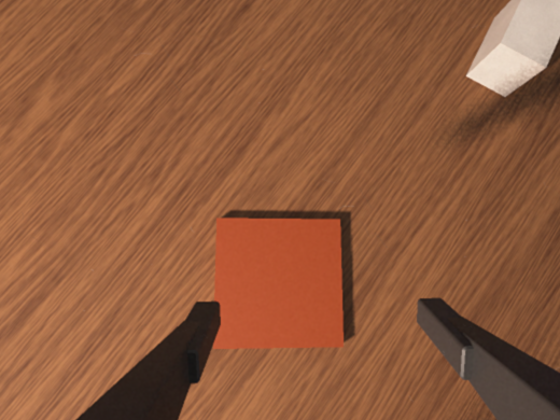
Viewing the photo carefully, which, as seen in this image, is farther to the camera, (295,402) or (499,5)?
(499,5)

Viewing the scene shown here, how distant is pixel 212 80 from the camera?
0.247 meters

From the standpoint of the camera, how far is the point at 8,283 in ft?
0.712

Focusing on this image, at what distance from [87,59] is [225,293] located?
0.175m

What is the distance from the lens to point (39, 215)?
0.737 feet

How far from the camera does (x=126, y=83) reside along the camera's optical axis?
0.796ft

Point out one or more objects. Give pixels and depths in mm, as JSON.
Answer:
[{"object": "tile", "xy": [279, 283], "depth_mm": 220}, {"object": "block", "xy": [521, 38], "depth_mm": 225}]

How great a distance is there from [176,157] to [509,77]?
0.221m

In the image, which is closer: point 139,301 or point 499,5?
point 139,301

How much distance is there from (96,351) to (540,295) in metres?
0.273

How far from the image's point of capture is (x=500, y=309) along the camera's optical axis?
23.3 centimetres

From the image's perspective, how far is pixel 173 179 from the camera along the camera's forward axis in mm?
234

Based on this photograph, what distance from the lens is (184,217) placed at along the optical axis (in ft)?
0.755

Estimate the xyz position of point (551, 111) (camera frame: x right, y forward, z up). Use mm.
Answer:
(189, 259, 68)

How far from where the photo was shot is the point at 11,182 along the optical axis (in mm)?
227

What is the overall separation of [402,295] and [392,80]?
144mm

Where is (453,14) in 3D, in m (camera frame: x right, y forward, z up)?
(0.124, 0.267, 0.139)

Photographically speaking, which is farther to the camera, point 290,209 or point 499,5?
point 499,5
